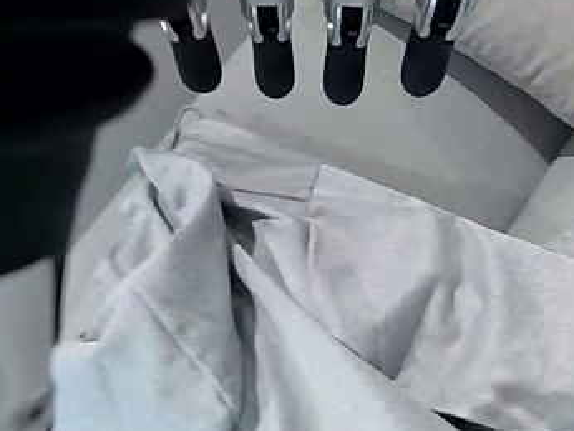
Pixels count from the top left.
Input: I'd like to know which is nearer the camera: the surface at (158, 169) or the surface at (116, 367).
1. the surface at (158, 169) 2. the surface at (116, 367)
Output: 2
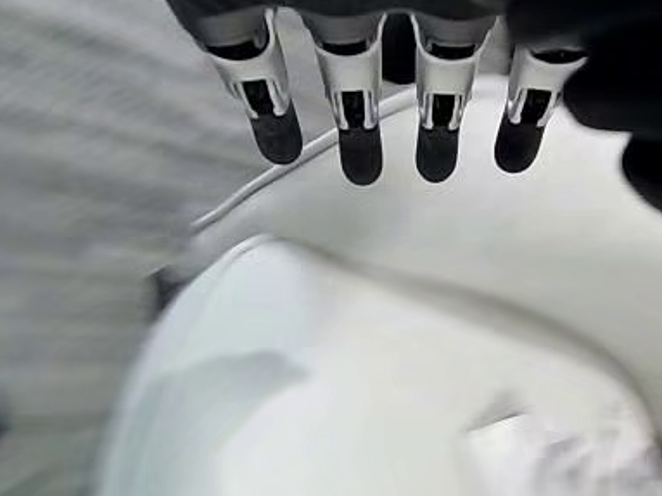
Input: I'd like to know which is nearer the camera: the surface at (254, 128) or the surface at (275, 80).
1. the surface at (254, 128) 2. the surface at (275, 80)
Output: 2
